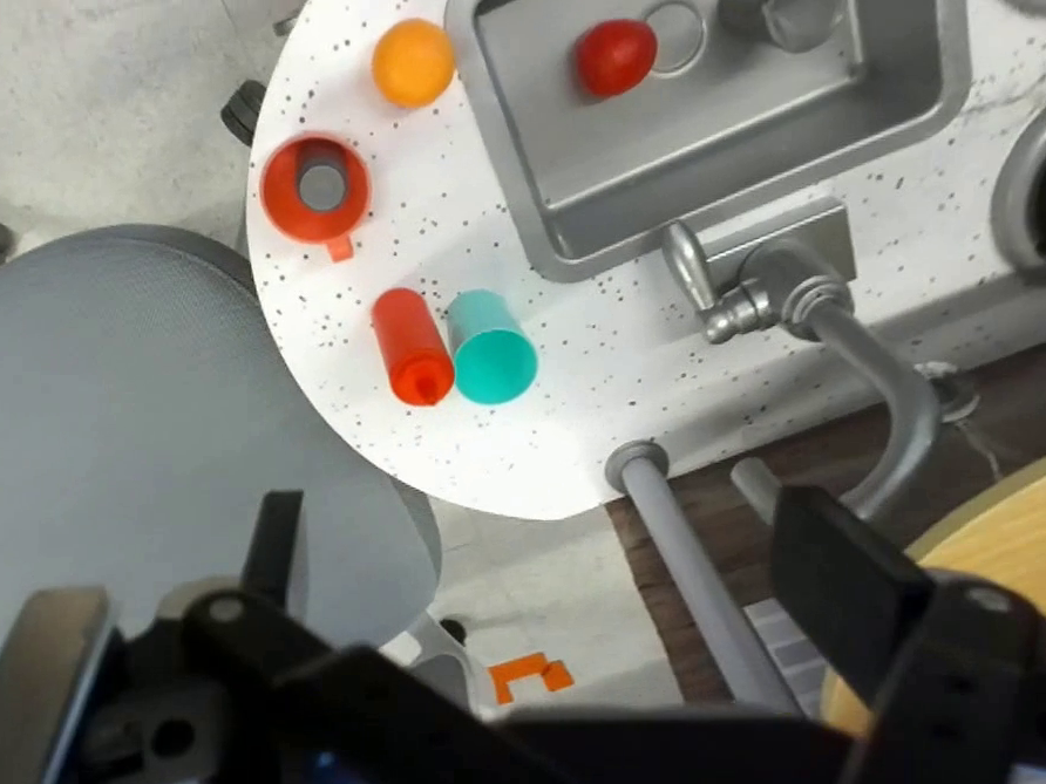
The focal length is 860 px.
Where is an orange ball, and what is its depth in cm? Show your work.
Location: (413, 62)
Endpoints: (371, 63), (455, 63)
Apparent size = 455 − 371 = 84 px
True size ≈ 4.2 cm
Distance = focal length × true size / apparent size = 860 × 4.2 / 84 = 43.0 cm
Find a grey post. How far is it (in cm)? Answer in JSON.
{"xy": [691, 564], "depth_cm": 48.6}
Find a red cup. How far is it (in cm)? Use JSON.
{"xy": [290, 192], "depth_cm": 43.6}
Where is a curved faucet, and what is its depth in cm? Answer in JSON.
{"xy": [896, 392], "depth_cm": 39.0}
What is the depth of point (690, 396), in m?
0.553
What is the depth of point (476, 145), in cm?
47.0
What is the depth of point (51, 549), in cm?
72.6
